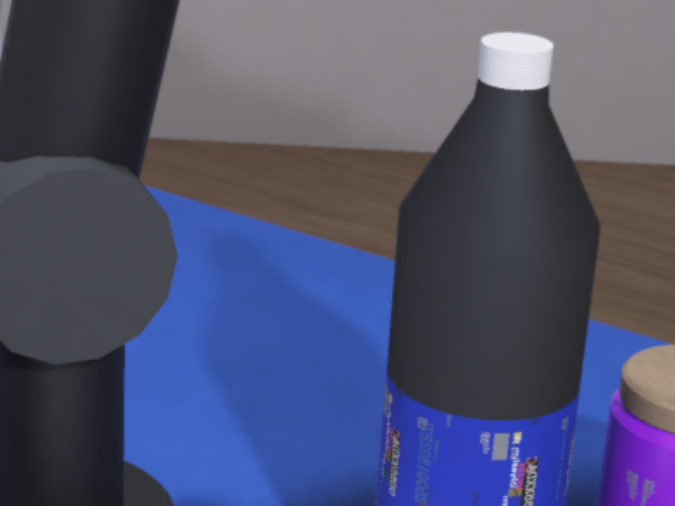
<question>Find the depth of the bottle at (x=485, y=353). Give it in centimetres. Answer in JSON.</question>
<answer>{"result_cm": 71.7}</answer>
<question>what depth is pixel (x=495, y=472) at
Give it in centimetres. Answer in JSON.</question>
<answer>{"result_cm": 73.9}</answer>
<question>Tell me how far it is between the bottle at (x=485, y=353) and pixel (x=137, y=12). Give it in centimetres. Answer in JSON.</question>
<answer>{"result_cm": 21.4}</answer>
<question>At what distance from the camera does pixel (x=16, y=246) appear? Give it in centimetres. Answer in JSON.</question>
<answer>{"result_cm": 74.5}</answer>
<question>Report the depth value at pixel (x=137, y=12). Give it in centimetres. Answer in JSON.</question>
<answer>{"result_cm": 74.3}</answer>
<question>Pixel (x=22, y=88) is less than 50 centimeters from camera, true? Answer in JSON.</question>
<answer>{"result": false}</answer>
<question>Distance of pixel (x=112, y=279) from the lens? Give it in centimetres. Answer in JSON.</question>
<answer>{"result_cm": 77.0}</answer>
